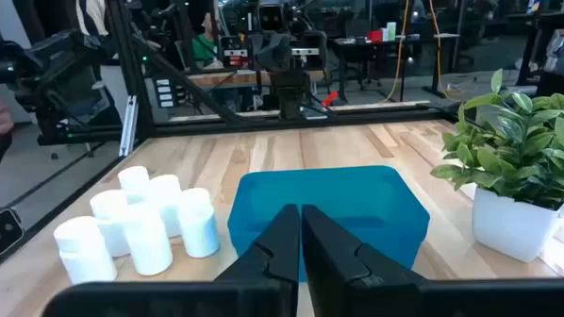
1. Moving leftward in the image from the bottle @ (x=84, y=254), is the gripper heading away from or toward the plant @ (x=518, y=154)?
Away from.
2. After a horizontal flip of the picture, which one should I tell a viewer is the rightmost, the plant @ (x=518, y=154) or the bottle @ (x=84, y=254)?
The bottle.
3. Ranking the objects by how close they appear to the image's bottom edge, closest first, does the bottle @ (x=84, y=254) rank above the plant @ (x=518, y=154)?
Yes.
